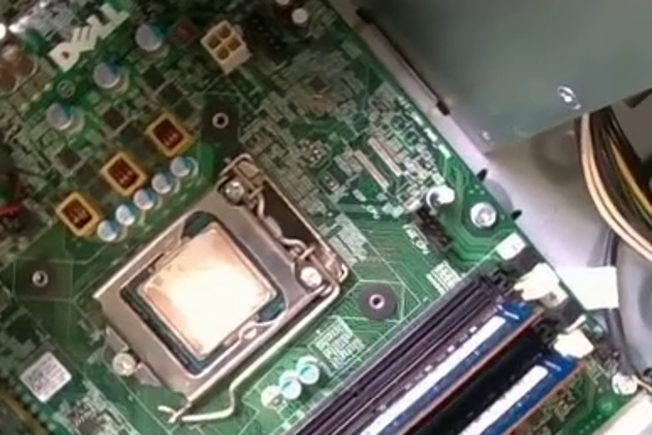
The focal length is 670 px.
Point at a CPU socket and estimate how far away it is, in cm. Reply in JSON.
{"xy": [241, 272], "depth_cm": 20.4}
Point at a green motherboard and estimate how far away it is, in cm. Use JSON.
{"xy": [164, 213], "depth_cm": 20.4}
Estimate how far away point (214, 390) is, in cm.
21.0
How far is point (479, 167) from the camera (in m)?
0.220
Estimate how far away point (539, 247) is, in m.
0.222
